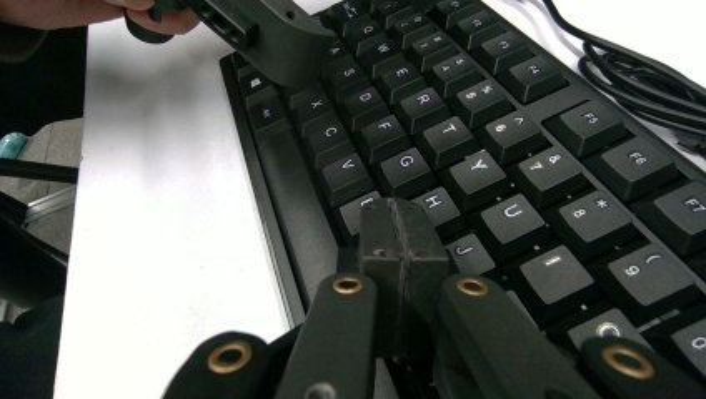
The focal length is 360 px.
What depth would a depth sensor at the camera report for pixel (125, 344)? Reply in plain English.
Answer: Somewhere near 134 millimeters.
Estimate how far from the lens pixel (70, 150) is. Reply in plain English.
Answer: Maybe 1287 millimeters.
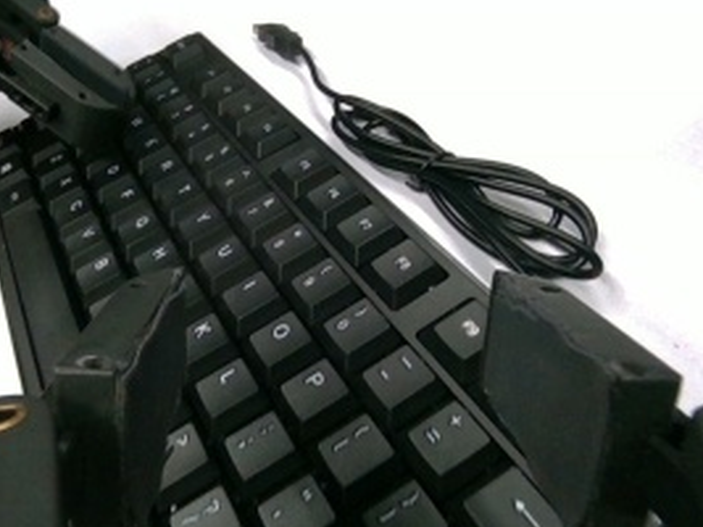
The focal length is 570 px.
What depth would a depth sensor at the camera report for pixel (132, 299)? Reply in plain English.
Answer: Somewhere near 82 millimeters.
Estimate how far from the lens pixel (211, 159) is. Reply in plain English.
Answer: Maybe 212 millimeters.
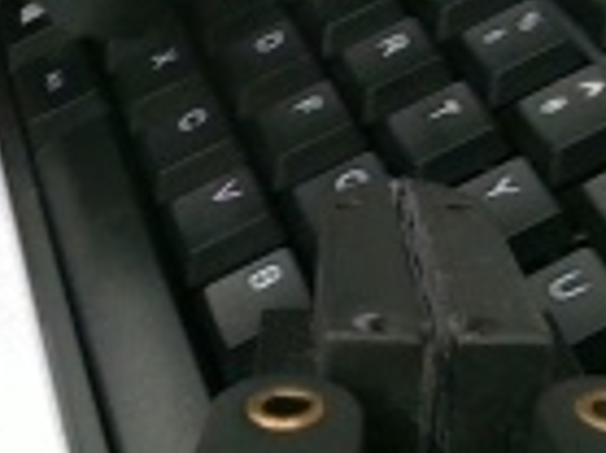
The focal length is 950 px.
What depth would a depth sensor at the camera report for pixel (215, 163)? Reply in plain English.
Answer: Somewhere near 163 millimeters.
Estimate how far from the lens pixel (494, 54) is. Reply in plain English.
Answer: Maybe 159 millimeters.
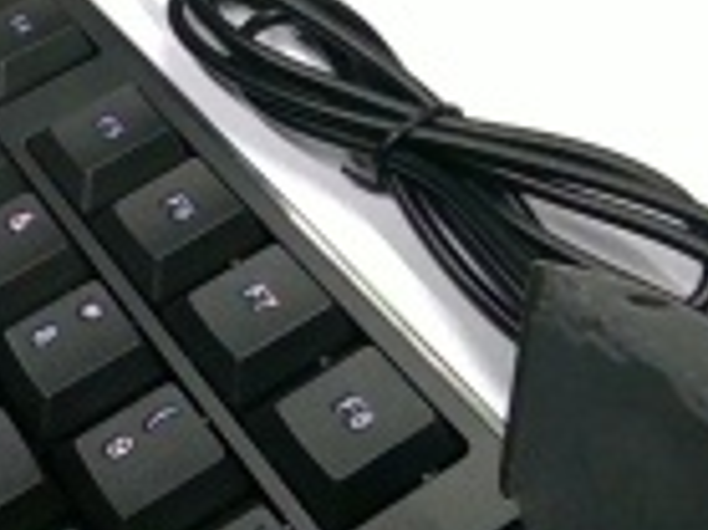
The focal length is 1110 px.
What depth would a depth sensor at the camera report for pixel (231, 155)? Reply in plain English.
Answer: Somewhere near 159 millimeters.
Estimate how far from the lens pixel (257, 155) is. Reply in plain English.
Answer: Maybe 186 millimeters.
